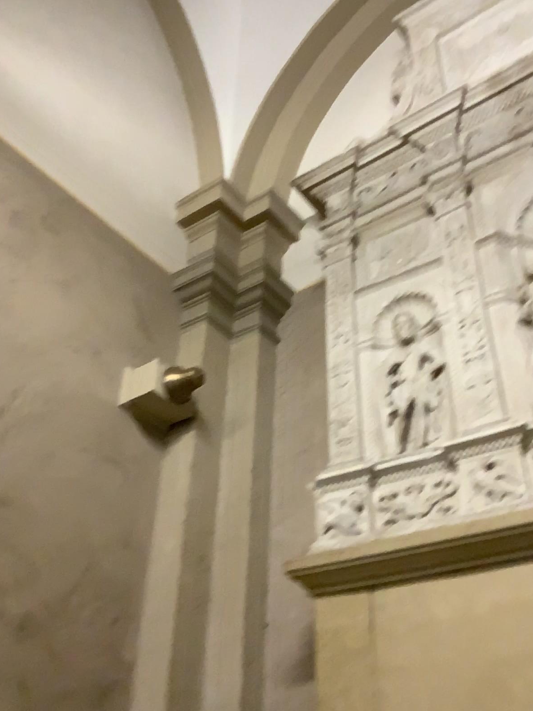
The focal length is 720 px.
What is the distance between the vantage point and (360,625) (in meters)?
2.38

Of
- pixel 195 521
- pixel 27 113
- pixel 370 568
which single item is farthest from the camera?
pixel 27 113

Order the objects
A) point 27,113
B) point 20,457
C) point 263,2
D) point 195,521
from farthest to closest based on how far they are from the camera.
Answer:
point 263,2
point 27,113
point 195,521
point 20,457

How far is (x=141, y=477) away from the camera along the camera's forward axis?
3116 millimetres

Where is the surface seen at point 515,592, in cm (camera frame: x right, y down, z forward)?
(74, 70, 214)

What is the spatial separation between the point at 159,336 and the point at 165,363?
0.53 ft

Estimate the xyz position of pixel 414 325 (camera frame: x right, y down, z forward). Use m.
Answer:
(0.61, -0.12, 2.98)

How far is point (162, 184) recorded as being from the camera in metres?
4.00

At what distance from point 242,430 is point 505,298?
1299 millimetres

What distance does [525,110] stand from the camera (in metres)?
3.21

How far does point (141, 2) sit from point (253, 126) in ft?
3.48

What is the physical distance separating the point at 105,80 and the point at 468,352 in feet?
8.06

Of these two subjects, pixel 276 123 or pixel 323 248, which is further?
pixel 276 123

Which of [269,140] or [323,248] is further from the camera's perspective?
[269,140]

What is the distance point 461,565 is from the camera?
2266 mm

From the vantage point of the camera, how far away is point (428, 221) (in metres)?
3.24

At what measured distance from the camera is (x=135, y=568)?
290 cm

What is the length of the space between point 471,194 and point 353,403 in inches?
42.1

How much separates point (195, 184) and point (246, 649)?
2.60 metres

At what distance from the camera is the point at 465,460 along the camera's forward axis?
8.09 ft

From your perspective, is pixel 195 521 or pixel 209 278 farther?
pixel 209 278

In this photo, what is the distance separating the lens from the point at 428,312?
2.97 metres

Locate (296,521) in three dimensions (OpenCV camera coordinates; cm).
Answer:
(13, 71, 308)
